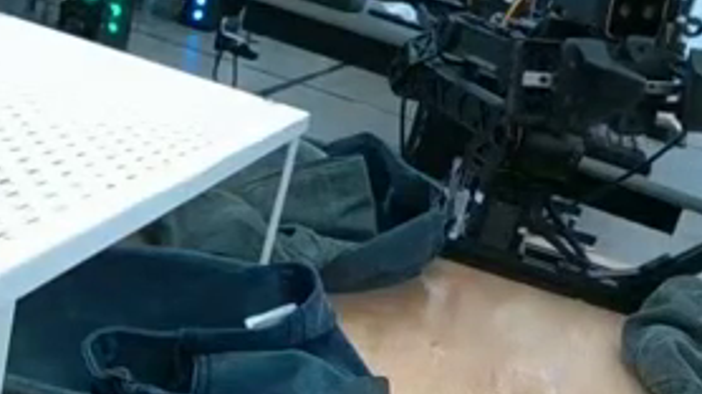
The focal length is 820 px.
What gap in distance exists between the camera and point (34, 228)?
271 millimetres

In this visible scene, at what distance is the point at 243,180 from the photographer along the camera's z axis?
0.58 m

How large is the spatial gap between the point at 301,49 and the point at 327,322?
832mm

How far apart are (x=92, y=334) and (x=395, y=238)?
0.810 ft

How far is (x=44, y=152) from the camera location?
0.34m

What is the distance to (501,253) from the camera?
2.566 feet

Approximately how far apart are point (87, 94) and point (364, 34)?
2.739ft

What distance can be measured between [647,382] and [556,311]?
0.14 m

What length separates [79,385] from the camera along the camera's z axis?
1.381 ft

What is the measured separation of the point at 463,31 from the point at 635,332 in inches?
14.59

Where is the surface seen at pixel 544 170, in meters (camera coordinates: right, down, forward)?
(0.186, -0.026, 0.772)

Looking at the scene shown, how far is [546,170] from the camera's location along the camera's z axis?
77.2cm

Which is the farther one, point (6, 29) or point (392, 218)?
point (392, 218)

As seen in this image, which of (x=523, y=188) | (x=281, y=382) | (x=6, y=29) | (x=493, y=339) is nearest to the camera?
(x=281, y=382)

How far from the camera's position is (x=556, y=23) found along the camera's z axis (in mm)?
690

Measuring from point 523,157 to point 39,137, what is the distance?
503 mm

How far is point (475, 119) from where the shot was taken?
77.1 centimetres

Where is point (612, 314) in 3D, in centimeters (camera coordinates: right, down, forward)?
(24.6, 11.0, 73.9)

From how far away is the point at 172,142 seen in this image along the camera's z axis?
1.306 feet

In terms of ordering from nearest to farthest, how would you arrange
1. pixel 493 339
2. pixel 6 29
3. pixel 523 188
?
pixel 6 29, pixel 493 339, pixel 523 188

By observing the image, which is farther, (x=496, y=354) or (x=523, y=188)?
(x=523, y=188)

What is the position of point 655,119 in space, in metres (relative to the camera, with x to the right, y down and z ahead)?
(0.230, -0.059, 0.595)

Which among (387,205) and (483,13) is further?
(483,13)
